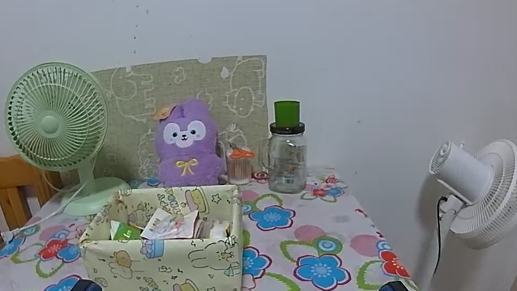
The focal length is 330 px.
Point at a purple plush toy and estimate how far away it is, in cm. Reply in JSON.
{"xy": [187, 136], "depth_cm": 68.6}
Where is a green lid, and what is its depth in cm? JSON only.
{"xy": [287, 112], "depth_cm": 63.7}
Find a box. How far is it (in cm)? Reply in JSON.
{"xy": [175, 271], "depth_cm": 37.9}
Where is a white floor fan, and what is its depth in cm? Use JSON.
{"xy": [491, 184], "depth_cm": 61.9}
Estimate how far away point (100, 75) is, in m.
0.714
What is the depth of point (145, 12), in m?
0.658
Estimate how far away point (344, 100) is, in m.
0.756
